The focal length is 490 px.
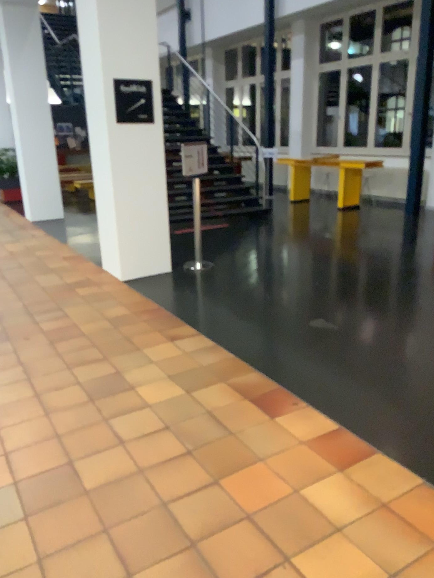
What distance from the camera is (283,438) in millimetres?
2453

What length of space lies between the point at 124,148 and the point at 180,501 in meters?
3.73

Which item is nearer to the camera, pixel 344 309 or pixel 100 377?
pixel 100 377

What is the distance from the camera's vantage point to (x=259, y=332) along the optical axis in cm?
374

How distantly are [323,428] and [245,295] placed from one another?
2.19m

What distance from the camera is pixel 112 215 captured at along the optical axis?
4970mm

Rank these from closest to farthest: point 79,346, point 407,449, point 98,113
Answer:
point 407,449 → point 79,346 → point 98,113

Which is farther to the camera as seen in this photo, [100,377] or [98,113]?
[98,113]

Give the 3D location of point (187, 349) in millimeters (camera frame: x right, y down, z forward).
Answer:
(-212, 430, 3497)

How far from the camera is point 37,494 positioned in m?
2.12

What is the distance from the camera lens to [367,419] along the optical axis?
8.47 feet

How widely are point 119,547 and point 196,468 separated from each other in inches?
20.3

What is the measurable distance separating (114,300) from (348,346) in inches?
86.5

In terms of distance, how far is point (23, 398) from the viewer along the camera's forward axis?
2.91 metres

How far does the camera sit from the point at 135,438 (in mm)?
2488

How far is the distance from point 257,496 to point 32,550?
89 cm

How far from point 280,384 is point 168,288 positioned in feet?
7.32

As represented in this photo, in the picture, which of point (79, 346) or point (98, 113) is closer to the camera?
point (79, 346)

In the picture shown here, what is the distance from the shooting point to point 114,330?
3859 mm

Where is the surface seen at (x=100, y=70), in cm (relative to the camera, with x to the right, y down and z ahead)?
(-113, -211, 469)

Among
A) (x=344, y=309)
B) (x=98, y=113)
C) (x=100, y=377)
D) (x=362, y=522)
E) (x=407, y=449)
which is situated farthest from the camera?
(x=98, y=113)

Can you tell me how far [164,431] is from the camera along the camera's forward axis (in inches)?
100

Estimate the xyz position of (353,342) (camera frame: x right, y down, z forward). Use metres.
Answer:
(0.98, 0.38, 3.52)
